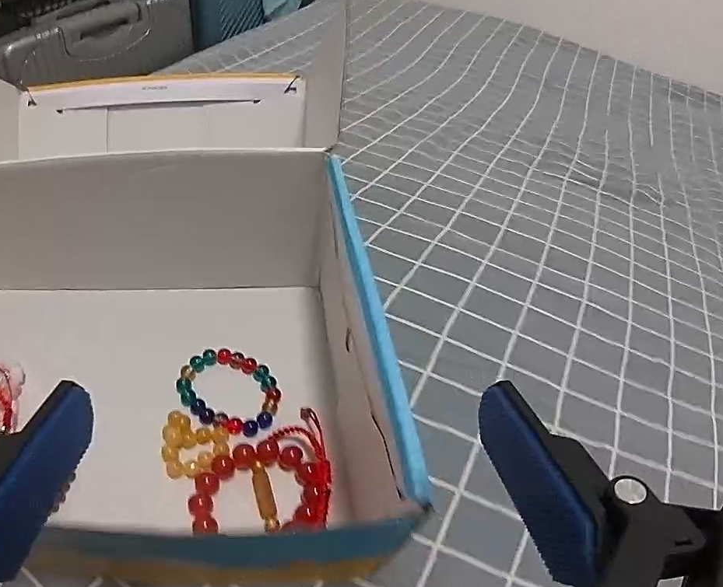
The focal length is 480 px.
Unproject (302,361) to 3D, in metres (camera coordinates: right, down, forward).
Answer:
(-0.039, 0.047, 0.321)

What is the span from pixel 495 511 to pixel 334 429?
11.2cm

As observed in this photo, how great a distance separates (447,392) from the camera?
31.5 centimetres

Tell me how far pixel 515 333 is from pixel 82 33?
31.50 inches

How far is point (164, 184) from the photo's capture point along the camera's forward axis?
0.948ft

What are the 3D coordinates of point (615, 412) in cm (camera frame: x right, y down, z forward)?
(19.1, 9.0, 31.4)

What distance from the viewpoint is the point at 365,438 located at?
0.718 ft

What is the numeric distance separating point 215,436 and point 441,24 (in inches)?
40.46

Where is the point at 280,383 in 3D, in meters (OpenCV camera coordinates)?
(-0.052, 0.059, 0.305)

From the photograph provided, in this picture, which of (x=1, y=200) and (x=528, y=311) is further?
(x=528, y=311)

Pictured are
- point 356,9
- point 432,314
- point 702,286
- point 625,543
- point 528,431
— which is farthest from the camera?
point 356,9

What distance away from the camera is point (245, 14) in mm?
936

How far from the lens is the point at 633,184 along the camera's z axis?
0.608 metres

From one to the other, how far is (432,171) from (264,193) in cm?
29.8

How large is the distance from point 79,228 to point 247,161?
135mm

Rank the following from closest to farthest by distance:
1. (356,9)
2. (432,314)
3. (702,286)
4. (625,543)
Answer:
1. (625,543)
2. (432,314)
3. (702,286)
4. (356,9)

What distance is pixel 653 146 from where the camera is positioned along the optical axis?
2.369 feet

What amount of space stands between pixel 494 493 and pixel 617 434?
0.367 ft

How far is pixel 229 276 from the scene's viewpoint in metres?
0.352

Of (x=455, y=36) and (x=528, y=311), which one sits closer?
(x=528, y=311)

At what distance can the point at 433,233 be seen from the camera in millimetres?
452

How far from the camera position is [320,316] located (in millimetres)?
353

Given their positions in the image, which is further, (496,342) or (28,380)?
(496,342)
